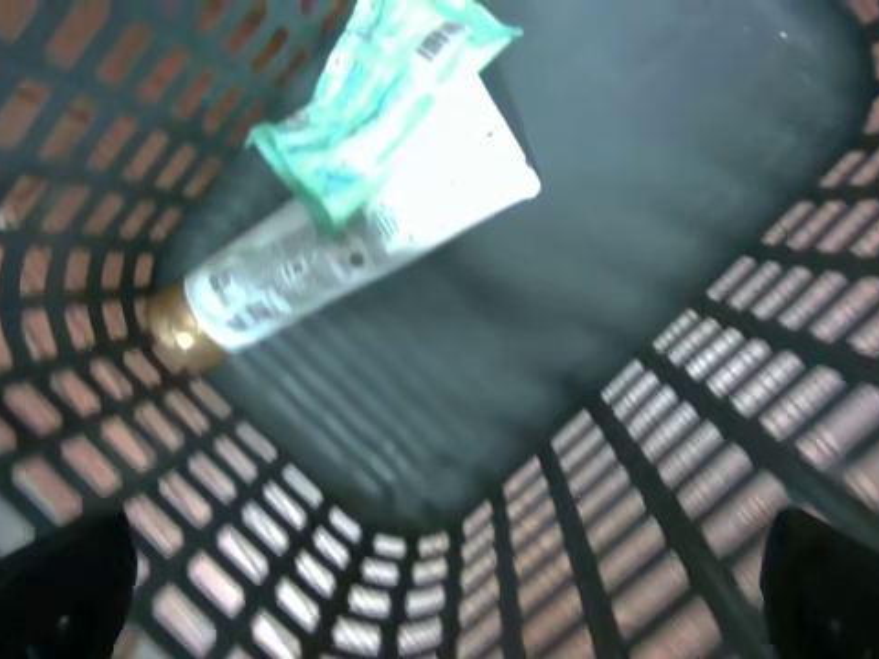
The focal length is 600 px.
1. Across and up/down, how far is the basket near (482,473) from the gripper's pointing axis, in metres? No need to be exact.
It's 0.03 metres right and 0.15 metres down in the gripper's frame.
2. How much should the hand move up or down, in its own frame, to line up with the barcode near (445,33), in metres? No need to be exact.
Move the gripper 0.07 metres up.
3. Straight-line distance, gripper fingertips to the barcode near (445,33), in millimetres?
Distance is 252 millimetres.
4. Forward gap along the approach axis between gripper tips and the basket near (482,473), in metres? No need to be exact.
0.20 metres ahead.
